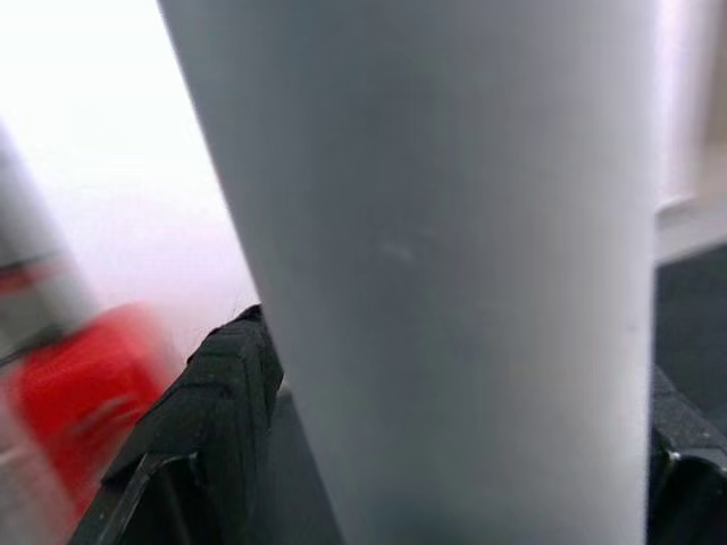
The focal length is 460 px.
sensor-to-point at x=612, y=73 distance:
40mm.
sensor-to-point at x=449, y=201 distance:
42mm.
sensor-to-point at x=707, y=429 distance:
62mm.
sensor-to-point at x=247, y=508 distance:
73mm.
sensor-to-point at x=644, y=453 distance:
61mm.
